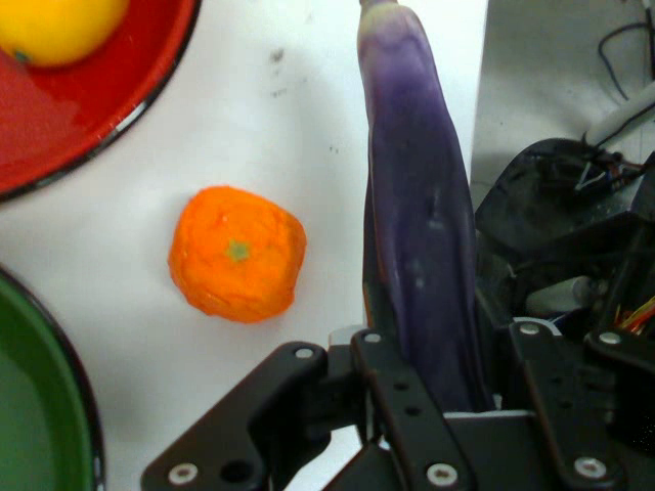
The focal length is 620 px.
In this photo, does pixel [137, 279] lie less than 5 inches from the point the shot was taken from? Answer yes or no. no
the depth at pixel [237, 287]? 10.2 inches
What depth would a depth sensor at the camera report for the orange at [236, 267]? If something is missing from the image, reply 'can't see it'. 10.1 inches
